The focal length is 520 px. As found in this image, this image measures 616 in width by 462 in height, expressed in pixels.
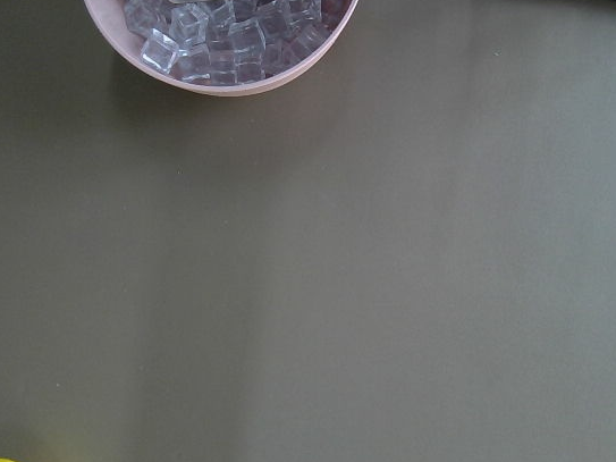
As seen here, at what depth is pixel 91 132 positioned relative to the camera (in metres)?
0.453

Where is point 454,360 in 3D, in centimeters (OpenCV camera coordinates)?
(12.1, 10.7, 43.4)

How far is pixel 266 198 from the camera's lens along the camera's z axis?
17.50 inches

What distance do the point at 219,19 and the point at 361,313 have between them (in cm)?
25.7

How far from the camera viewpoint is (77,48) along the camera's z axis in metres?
0.456

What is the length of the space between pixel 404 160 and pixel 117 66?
26.0 centimetres

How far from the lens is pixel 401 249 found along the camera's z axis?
0.438m

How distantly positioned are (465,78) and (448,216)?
0.118m

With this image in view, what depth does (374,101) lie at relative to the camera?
443 millimetres

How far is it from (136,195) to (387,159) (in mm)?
215

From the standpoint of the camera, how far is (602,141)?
43.4 cm

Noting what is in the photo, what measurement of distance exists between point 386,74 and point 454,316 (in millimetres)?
212

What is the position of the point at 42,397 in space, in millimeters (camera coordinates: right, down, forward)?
(-222, 139, 447)

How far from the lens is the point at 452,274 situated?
436 mm

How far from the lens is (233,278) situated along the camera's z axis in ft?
1.455

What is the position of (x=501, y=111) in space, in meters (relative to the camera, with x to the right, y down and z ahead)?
(0.164, -0.101, 0.438)

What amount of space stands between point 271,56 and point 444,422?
322 mm

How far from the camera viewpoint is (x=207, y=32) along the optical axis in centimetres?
39.1
